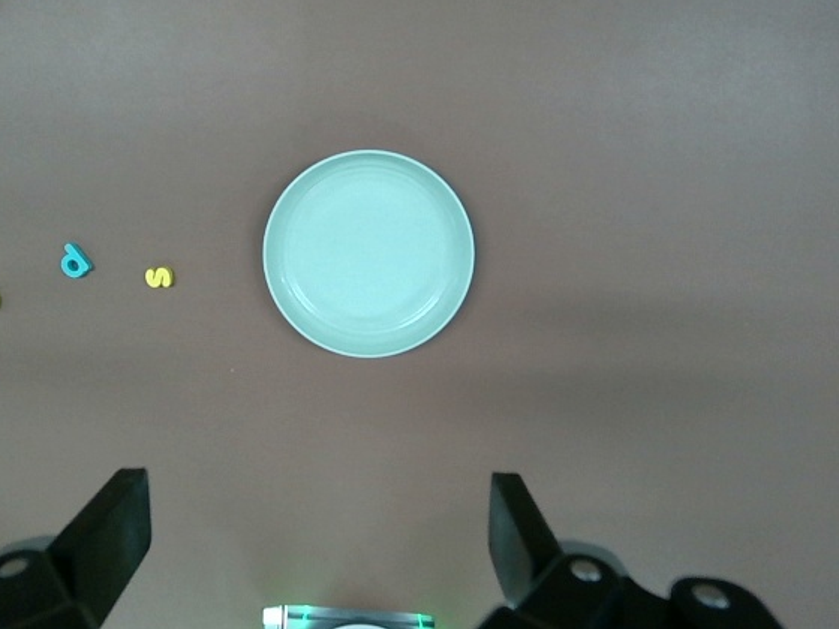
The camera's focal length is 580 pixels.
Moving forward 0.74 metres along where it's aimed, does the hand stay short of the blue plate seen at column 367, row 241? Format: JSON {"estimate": false}
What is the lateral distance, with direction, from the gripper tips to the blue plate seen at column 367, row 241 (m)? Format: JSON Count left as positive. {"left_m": -0.019}
